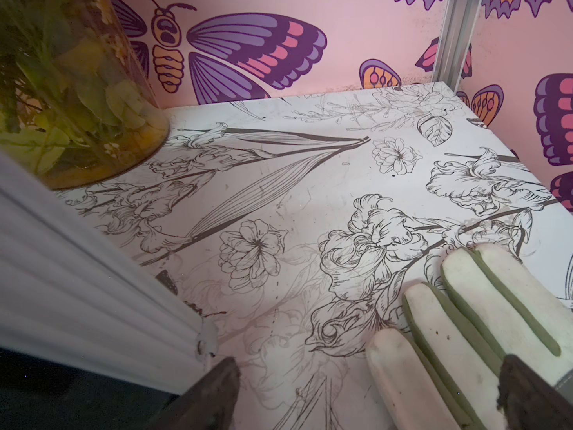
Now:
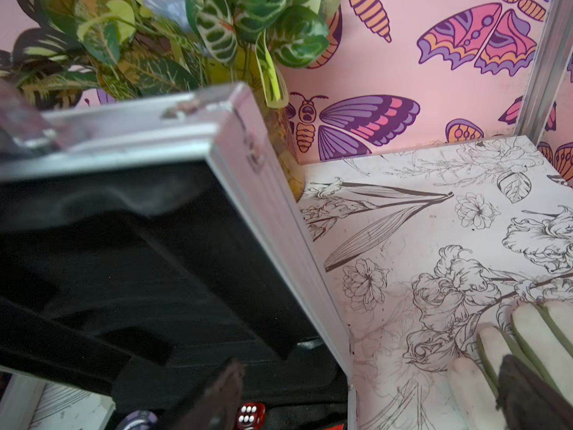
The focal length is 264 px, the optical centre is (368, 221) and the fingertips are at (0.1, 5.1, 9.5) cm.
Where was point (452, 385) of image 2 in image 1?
[372, 370]
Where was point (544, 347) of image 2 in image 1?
[481, 299]
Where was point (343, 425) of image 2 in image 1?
out of view
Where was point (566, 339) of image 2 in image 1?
[503, 285]
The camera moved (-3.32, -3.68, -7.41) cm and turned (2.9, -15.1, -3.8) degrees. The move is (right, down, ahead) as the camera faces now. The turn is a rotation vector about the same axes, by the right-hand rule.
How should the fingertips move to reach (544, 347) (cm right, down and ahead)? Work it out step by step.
Match in image 1: (481, 299)
Lens distortion: small
Without the rotation = (481, 299) rotated by (-2.9, 15.1, 3.8) degrees = (572, 340)
Shift in x = 572 - 544 = 28 px
Pixels from centre = 572 - 368 = 204 px
Depth = (focal length · move right - pixels from centre · move ahead) / shift = (264 · (-3.32) - 204 · (-7.41)) / 28 = (-876.48 - (-1511.64)) / 28 = 635.16 / 28 = 22.7 cm
Right of the camera ≈ 15.2 cm
Down from the camera ≈ 10.1 cm
Offset = (right, down, depth) - fingertips = (15.2, 10.1, 22.7) - (0.1, 5.1, 9.5) = (15.1, 5.0, 13.2) cm
Between the fingers? no
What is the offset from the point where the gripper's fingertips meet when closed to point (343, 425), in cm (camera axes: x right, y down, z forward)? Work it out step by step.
Match in image 1: out of view, so can't triangulate
Depth by eye ≈ 20.4 cm
Right of the camera ≈ -2.0 cm
Down from the camera ≈ 14.7 cm
Offset = (right, down, depth) - fingertips = (-2.0, 14.7, 20.4) - (0.1, 5.1, 9.5) = (-2.1, 9.6, 10.9) cm
Between the fingers? no
